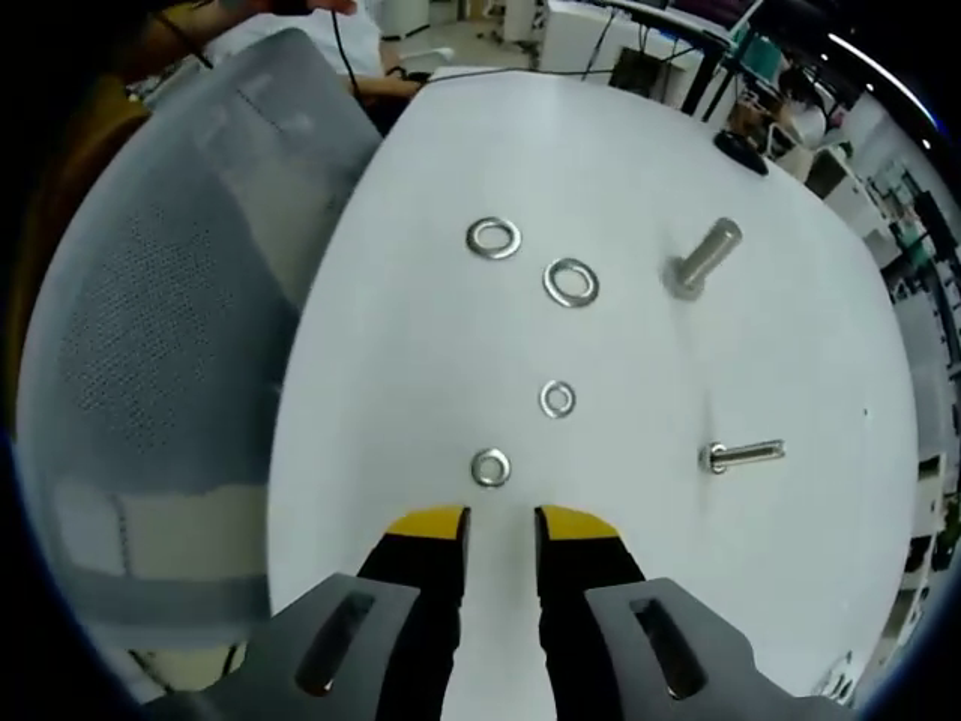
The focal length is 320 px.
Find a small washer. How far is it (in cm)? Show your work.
Pixel: (502, 251)
Edges: (467, 238), (520, 238)
Apparent size = 520 - 467 = 53 px
Real size ≈ 3.4 cm
Depth = focal length * real size / apparent size = 320 * 3.4 / 53 = 20.5 cm
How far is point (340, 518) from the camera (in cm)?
13.8
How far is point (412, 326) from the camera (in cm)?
17.3
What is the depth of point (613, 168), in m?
0.232
